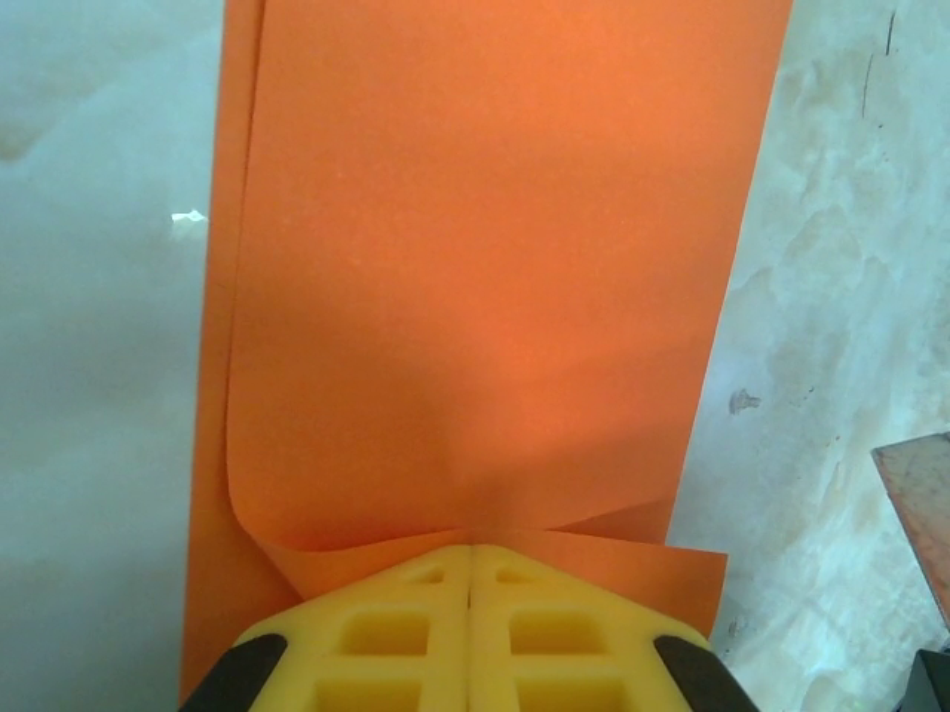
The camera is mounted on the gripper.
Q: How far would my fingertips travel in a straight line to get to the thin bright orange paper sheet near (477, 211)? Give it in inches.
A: Around 2.2 inches to the thin bright orange paper sheet.
